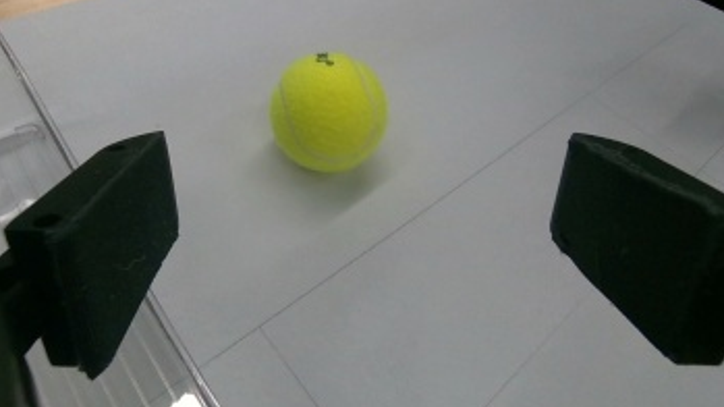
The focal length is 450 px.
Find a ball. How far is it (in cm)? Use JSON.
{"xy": [328, 111], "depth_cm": 22.6}
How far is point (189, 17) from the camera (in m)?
0.348
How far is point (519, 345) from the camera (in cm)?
22.4
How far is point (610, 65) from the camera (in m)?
0.383
